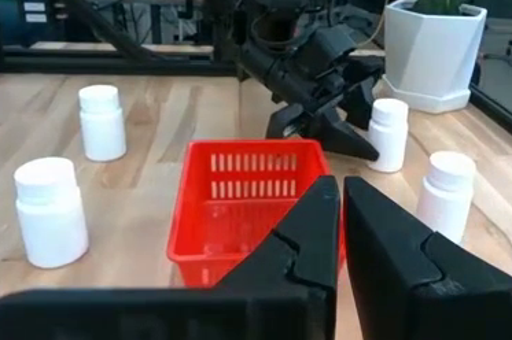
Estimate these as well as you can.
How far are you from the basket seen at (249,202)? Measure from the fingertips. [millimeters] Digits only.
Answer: 303
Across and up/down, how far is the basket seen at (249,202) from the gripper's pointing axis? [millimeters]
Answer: left: 63, down: 150
